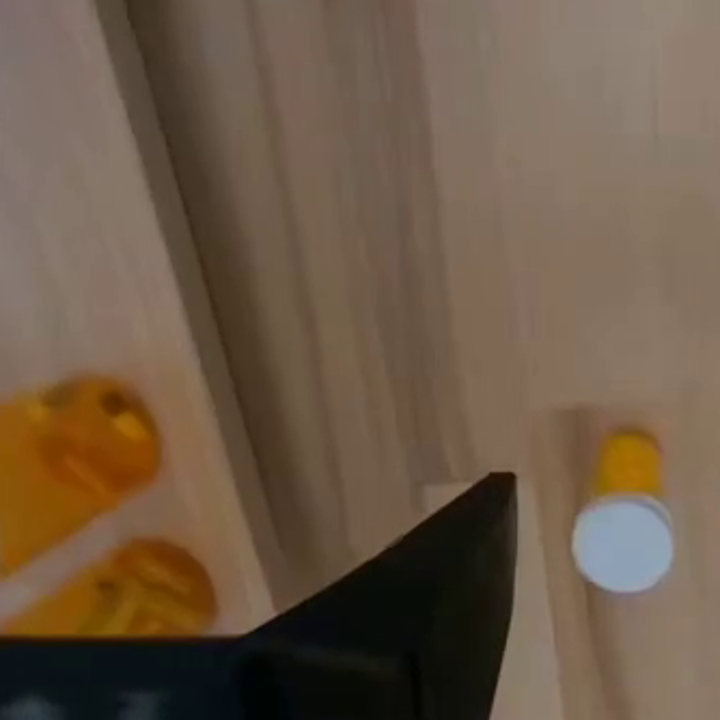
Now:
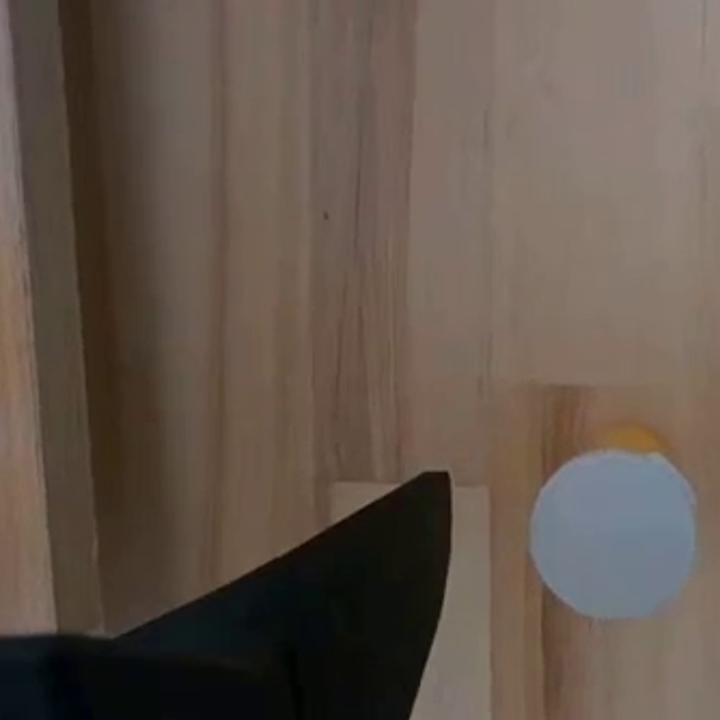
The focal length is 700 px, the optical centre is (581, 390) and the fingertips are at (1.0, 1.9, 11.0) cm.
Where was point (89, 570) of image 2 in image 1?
[280, 563]
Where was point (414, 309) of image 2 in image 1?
[463, 360]
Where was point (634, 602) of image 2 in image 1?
[642, 579]
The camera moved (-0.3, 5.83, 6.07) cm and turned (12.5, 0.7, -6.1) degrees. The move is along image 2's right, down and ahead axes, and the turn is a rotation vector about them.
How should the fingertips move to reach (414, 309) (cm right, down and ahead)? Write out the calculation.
Match in image 1: (463, 360)
Lens distortion: small
Corrected for the turn = (463, 360) rotated by (-12.5, -0.7, 6.1) degrees = (448, 501)
Disparity in y = 501 - 309 = 192 px
Pixels from centre = 501 - 390 = 111 px
Depth = (focal length · move down - pixels from centre · move ahead) / disparity = (700 · 5.83 - 111 · 6.07) / 192 = (4081 - 673.77) / 192 = 3407.23 / 192 = 17.7 cm
Right of the camera = (x - centre x) · depth / focal length = (414 - 581) · 17.7 / 700 = -4.2 cm
Down from the camera = (y - centre y) · depth / focal length = (309 - 390) · 17.7 / 700 = -2.0 cm
Offset = (right, down, depth) - fingertips = (-4.2, -2.0, 17.7) - (1.0, 1.9, 11.0) = (-5.2, -3.9, 6.7) cm
If I closed now, would that point be between the fingertips? no
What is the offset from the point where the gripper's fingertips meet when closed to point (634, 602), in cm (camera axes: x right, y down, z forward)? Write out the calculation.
Match in image 1: (642, 579)
Lens distortion: small
Corrected for the turn = (642, 579) rotated by (-12.5, -0.7, 6.1) degrees = (608, 761)
Disparity in y = 761 - 602 = 159 px
Pixels from centre = 761 - 390 = 371 px
Depth = (focal length · move down - pixels from centre · move ahead) / disparity = (700 · 5.83 - 371 · 6.07) / 159 = (4081 - 2251.97) / 159 = 1829.03 / 159 = 11.5 cm
Right of the camera = (x - centre x) · depth / focal length = (634 - 581) · 11.5 / 700 = 0.9 cm
Down from the camera = (y - centre y) · depth / focal length = (602 - 390) · 11.5 / 700 = 3.5 cm
Offset = (right, down, depth) - fingertips = (0.9, 3.5, 11.5) - (1.0, 1.9, 11.0) = (-0.1, 1.6, 0.5) cm
If I closed now, would that point be between the fingertips? maybe
